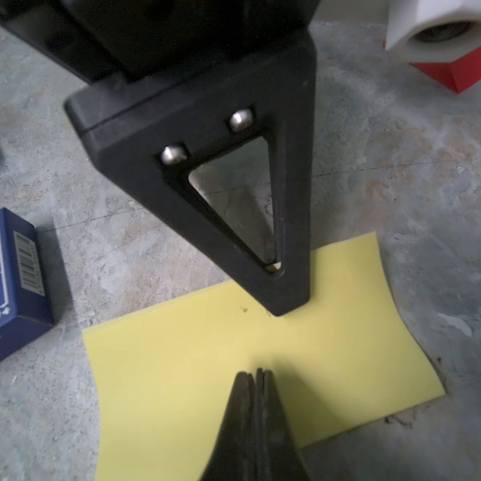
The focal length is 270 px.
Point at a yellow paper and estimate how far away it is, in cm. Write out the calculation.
Location: (346, 359)
Opposite edges: (101, 420), (399, 317)
Size in pixels = √((399 - 101)² + (420 - 317)²) = 315 px
True size ≈ 11.5 cm
Distance from the camera = focal length × true size / size in pixels = 270 × 11.5 / 315 = 9.9 cm
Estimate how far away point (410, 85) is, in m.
0.16
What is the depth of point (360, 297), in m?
0.10
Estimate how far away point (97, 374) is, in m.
0.10
